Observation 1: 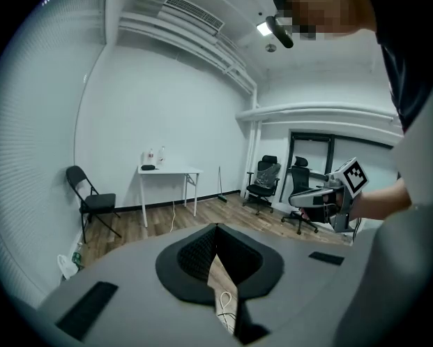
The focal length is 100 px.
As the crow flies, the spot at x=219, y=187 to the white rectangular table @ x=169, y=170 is 5.1 ft.
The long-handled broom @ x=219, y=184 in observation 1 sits 8.5 ft from the camera.
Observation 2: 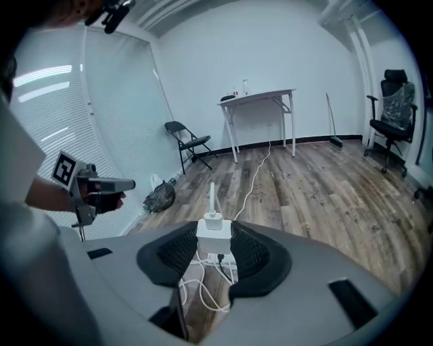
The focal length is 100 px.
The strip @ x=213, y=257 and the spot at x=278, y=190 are 2.2 ft apart.
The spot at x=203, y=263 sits 1.4 ft from the camera.
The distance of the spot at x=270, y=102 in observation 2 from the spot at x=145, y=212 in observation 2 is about 7.0 ft.
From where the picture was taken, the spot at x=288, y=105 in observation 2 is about 3.8 ft away.
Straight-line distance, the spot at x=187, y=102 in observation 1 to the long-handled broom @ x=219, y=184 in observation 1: 6.2 ft.
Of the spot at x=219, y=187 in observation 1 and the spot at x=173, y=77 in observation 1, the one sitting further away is the spot at x=219, y=187 in observation 1.
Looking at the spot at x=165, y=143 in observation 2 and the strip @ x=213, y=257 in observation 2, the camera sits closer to the strip @ x=213, y=257 in observation 2.
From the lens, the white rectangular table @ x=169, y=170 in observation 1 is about 4.0 ft away.
